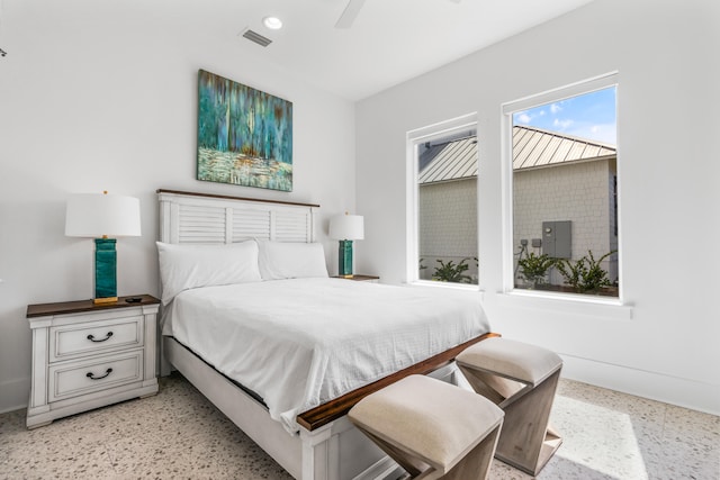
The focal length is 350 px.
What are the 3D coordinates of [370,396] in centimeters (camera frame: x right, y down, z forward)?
(4, 60, 133)

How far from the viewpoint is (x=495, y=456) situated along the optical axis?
177cm

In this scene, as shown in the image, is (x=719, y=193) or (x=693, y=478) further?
(x=719, y=193)

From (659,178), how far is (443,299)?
5.75 ft

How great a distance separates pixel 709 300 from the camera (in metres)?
2.24

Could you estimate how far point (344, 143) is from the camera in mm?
4500

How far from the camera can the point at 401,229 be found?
4.10 meters

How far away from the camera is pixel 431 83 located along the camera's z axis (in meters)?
3.79

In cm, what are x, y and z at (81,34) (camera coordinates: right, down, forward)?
(-206, -152, 257)

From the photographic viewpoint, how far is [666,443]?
1872mm

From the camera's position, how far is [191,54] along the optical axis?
3.13 m

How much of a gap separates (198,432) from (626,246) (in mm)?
3125

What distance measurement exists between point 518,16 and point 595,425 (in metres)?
3.07

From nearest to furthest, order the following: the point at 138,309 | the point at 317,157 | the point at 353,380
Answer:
the point at 353,380 < the point at 138,309 < the point at 317,157

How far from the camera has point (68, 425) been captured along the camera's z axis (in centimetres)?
208

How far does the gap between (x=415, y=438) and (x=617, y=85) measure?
116 inches

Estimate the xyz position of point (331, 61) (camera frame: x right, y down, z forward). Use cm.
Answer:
(-29, -184, 357)

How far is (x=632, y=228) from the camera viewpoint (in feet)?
8.29

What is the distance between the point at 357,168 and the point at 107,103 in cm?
270

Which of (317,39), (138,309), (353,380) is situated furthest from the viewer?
(317,39)

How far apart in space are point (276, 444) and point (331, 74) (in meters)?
3.59

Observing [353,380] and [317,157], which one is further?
[317,157]

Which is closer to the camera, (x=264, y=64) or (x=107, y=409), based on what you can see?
(x=107, y=409)
